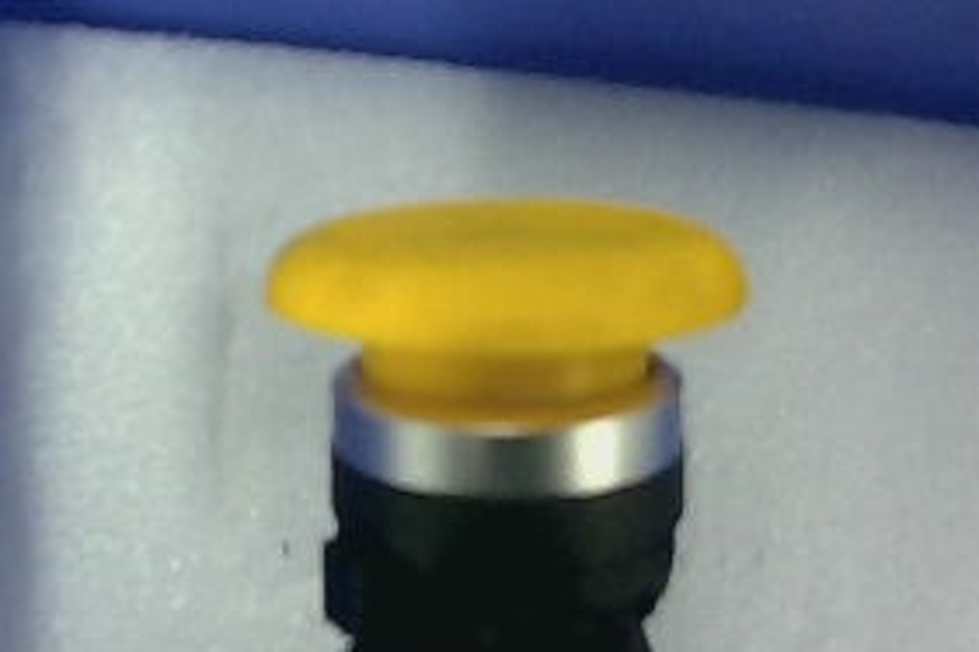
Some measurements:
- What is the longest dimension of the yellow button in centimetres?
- 4 cm
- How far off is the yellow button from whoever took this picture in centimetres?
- 12 cm
